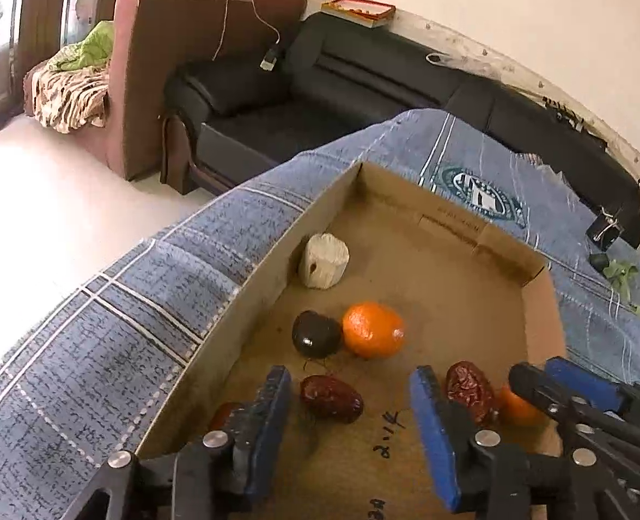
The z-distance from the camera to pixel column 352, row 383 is 6.7 inches.
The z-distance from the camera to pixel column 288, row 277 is 8.2 inches.
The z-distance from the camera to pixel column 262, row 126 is 45.9 inches.
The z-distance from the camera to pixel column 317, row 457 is 5.4 inches.
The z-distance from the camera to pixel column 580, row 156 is 40.1 inches.
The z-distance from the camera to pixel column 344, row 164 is 13.2 inches.
